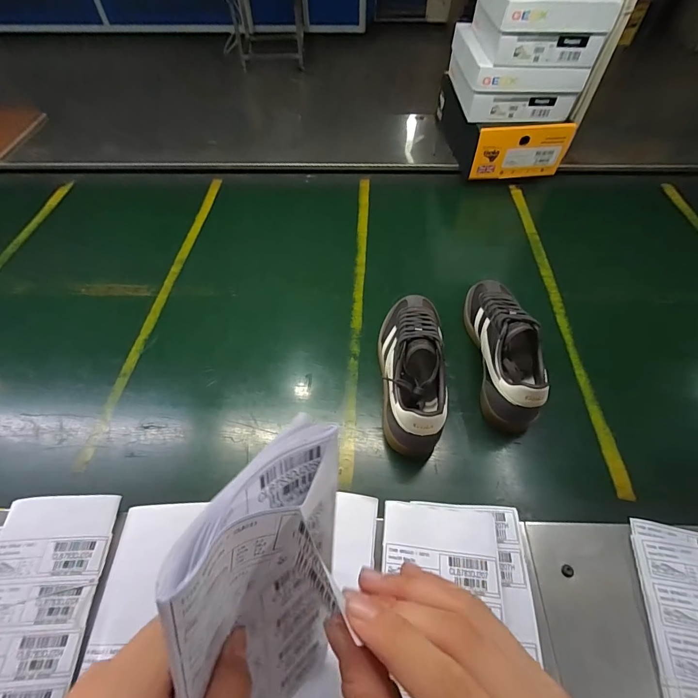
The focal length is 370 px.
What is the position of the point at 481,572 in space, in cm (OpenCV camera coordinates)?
(13.4, 22.7, 37.8)

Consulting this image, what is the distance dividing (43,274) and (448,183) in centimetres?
87.0

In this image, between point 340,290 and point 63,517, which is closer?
point 63,517

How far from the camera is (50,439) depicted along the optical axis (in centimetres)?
51.8

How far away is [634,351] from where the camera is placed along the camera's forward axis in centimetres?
68.3

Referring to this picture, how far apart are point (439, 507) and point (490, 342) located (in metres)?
0.233

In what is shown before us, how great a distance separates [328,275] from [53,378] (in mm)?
470

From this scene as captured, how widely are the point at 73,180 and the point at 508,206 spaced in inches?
41.20

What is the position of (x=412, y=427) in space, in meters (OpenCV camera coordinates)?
(0.075, 0.092, 0.437)

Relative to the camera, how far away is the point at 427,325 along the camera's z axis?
1.704 feet

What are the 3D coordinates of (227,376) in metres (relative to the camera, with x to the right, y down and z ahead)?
(-0.186, 0.042, 0.570)

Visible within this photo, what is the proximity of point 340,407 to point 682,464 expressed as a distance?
53.4cm

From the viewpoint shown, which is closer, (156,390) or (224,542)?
(224,542)

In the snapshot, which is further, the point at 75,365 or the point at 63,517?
the point at 75,365

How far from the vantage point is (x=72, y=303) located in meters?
0.655

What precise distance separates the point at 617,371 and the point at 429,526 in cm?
54.0

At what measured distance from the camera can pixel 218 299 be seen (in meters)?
0.657

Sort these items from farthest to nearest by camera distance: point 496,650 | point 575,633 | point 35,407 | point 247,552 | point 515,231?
point 515,231, point 35,407, point 575,633, point 247,552, point 496,650

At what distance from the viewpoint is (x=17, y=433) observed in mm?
519

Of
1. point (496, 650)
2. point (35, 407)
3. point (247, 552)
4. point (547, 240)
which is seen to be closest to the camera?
point (496, 650)

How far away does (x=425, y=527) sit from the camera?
40.1cm

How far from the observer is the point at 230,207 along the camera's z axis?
823mm

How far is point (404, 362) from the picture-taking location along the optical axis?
1.582 feet
